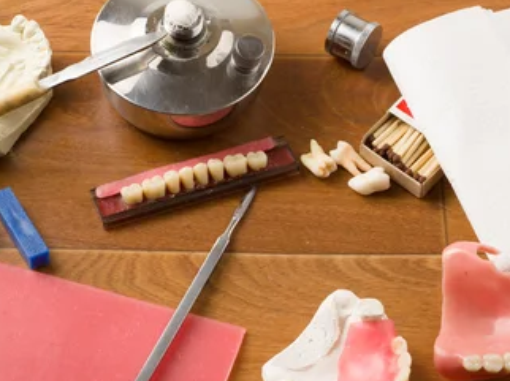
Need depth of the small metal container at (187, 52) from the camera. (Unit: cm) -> around 66.8 centimeters
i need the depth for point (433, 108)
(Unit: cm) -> around 68.1 centimeters
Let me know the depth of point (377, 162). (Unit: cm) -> around 67.8 centimeters
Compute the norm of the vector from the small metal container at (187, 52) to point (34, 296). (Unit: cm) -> around 13.3 centimeters
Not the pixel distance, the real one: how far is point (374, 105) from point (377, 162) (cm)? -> around 3.9 centimeters
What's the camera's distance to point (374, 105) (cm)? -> around 70.4 centimeters
